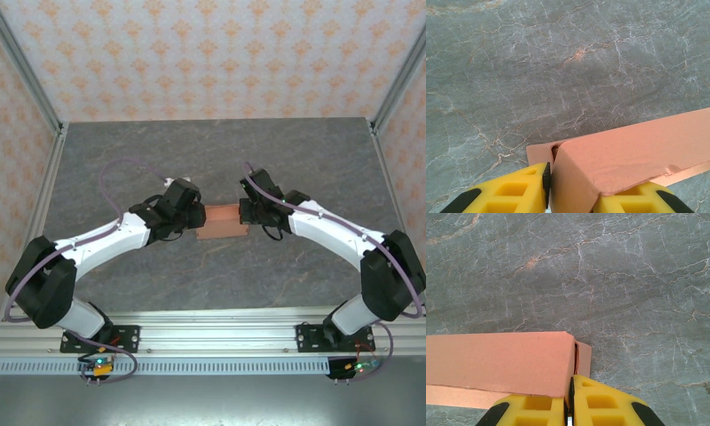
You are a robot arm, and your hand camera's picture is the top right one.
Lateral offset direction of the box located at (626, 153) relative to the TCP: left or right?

right

